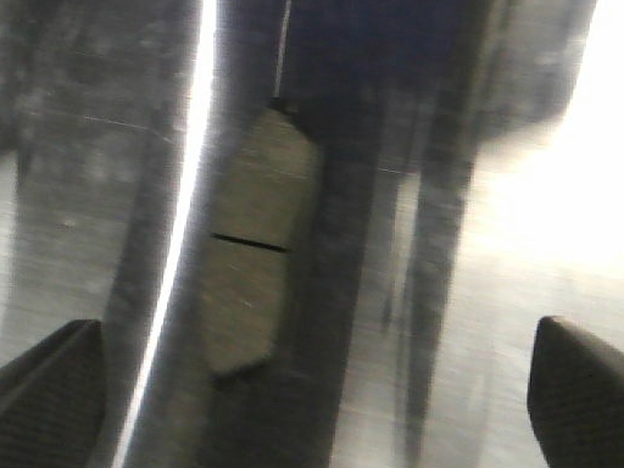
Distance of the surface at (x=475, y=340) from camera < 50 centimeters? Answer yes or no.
Yes.
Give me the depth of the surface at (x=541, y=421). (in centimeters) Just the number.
10.6
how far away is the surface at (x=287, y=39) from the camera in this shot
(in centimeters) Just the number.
25.9
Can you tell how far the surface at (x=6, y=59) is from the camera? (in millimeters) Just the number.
265
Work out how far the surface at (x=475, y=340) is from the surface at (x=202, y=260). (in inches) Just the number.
4.5
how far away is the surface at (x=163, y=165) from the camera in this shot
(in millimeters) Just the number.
254
